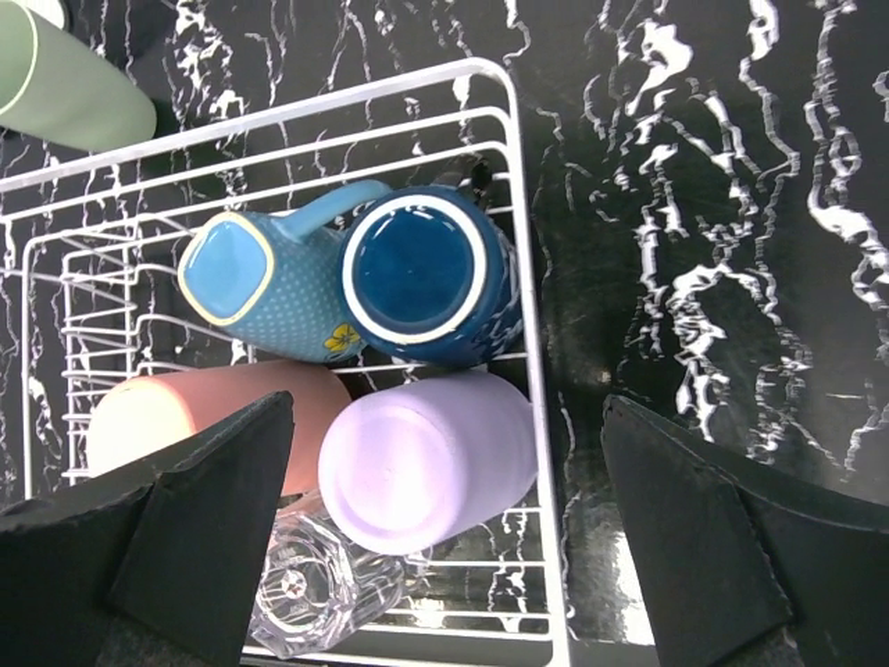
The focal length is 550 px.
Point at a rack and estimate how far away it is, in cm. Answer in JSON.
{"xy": [186, 179], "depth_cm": 42.4}
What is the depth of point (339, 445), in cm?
20.7
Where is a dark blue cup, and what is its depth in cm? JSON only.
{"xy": [427, 264], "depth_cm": 25.4}
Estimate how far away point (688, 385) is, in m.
0.311
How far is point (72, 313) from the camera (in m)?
0.453
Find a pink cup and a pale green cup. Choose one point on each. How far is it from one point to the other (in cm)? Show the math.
Pink cup: pixel (427, 457), depth ≈ 19.7 cm
Pale green cup: pixel (63, 96), depth ≈ 35.5 cm
Difference across the image ≈ 32.0 cm
Depth difference = 35.5 - 19.7 = 15.8 cm
Distance = √(difference across the image² + depth difference²) = √(32.0² + 15.8²) = 35.7 cm
